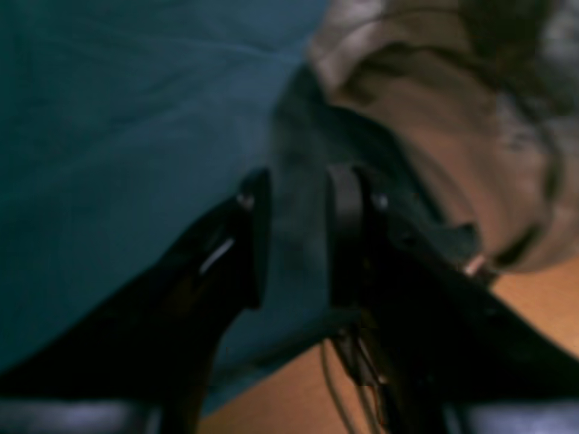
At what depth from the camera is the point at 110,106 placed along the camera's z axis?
227mm

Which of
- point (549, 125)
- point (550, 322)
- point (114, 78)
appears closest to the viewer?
point (549, 125)

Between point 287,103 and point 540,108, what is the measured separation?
147mm

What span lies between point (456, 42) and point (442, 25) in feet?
0.040

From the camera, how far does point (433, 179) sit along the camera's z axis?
19.5 centimetres

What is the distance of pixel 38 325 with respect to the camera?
0.726 ft

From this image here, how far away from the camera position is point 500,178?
0.582 ft

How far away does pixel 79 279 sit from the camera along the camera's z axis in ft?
0.723

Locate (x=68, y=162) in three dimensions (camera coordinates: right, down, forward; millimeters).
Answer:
(-147, -36, 227)

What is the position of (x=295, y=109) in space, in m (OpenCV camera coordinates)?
(0.004, -0.070, 0.214)

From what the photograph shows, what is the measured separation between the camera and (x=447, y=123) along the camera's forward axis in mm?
187

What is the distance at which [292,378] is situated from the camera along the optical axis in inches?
37.06

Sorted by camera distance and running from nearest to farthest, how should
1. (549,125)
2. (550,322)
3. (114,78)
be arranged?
(549,125) < (114,78) < (550,322)

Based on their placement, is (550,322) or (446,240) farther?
(550,322)

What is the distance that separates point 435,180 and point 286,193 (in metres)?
0.092

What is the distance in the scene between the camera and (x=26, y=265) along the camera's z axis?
0.225 metres

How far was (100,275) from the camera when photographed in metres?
0.219

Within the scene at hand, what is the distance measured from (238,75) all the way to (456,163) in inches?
5.88

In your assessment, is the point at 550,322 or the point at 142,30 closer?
the point at 142,30

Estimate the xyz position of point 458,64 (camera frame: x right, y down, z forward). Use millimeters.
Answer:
(95, -86, 179)

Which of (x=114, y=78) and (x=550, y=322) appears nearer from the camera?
(x=114, y=78)

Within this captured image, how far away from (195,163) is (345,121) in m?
0.101

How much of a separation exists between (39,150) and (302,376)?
89.4 cm
